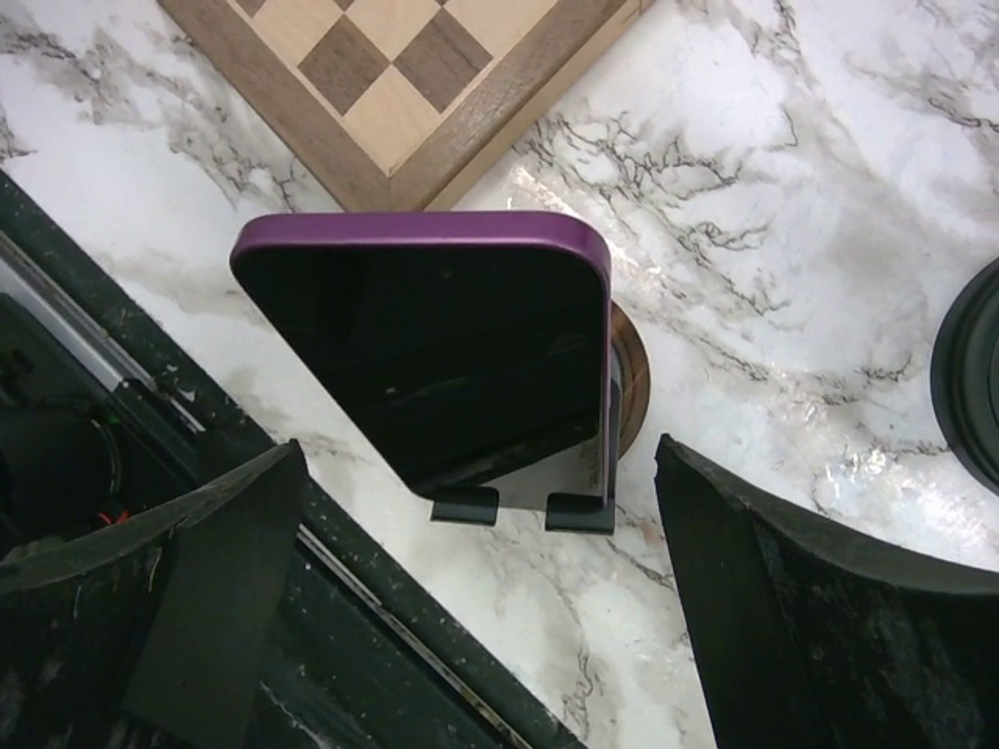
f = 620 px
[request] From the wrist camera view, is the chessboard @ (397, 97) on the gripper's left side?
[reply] Yes.
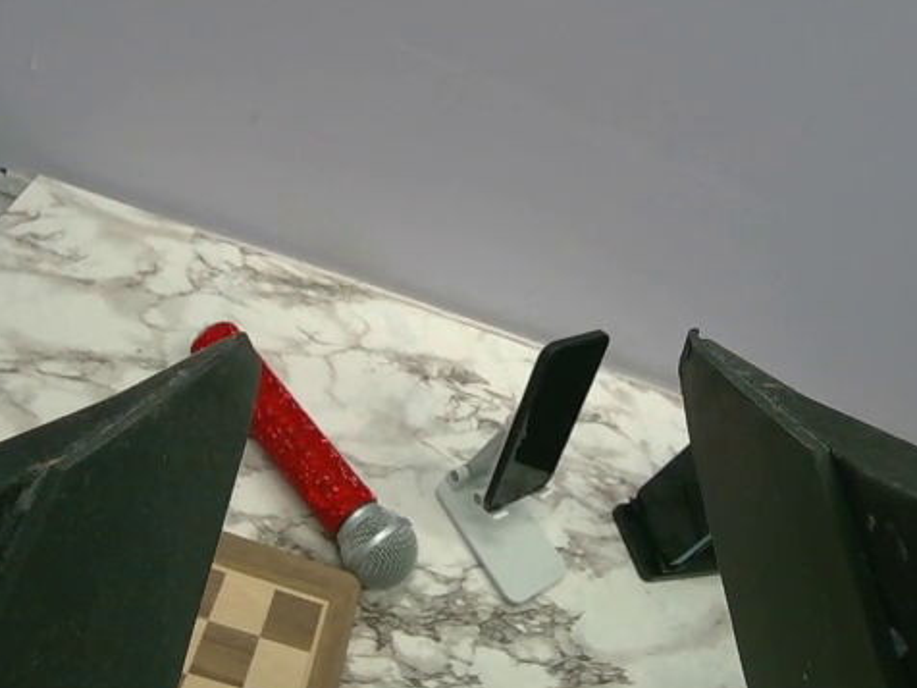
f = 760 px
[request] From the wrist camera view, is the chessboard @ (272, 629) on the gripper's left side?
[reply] Yes.
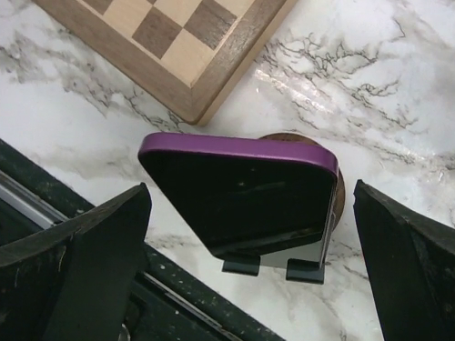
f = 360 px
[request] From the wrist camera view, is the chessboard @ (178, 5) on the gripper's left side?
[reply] Yes.
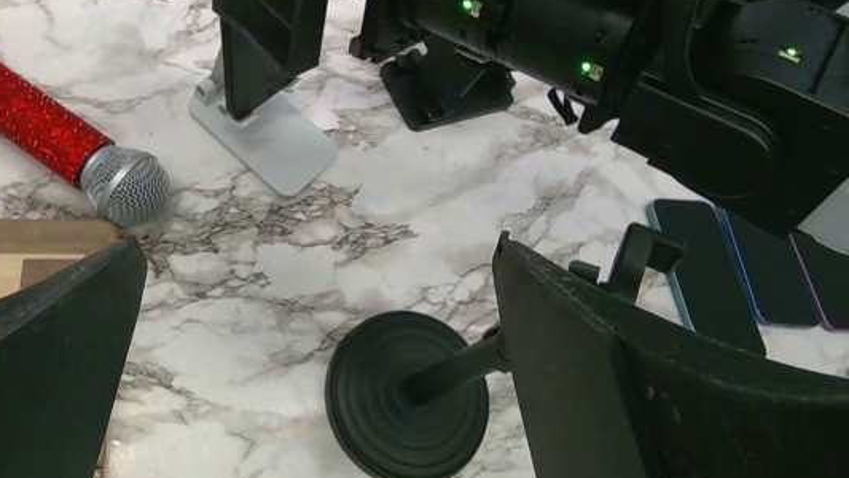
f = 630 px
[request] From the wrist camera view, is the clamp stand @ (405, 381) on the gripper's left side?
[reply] No.
